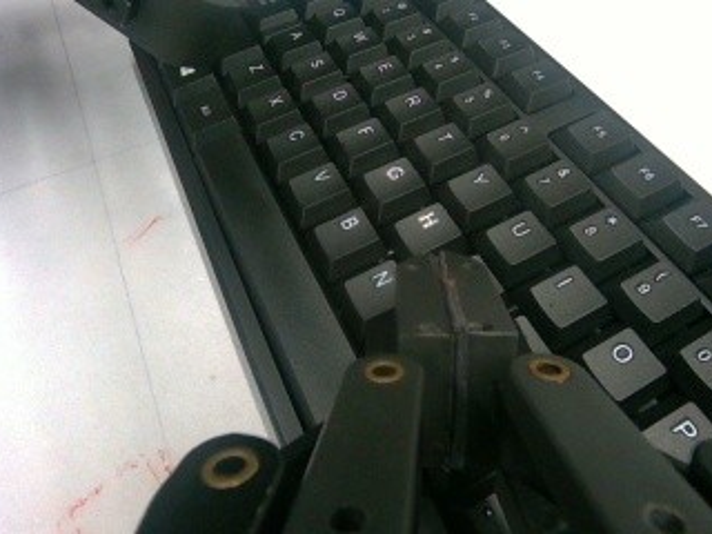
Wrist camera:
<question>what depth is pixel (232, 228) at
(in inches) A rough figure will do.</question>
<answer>5 in</answer>
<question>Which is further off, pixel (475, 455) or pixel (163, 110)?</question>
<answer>Pixel (163, 110)</answer>
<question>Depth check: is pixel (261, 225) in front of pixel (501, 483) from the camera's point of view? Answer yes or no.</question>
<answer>No</answer>
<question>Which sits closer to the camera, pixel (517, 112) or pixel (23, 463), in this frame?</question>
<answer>Pixel (23, 463)</answer>
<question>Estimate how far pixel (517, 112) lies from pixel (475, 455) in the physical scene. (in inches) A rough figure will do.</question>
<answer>4 in</answer>
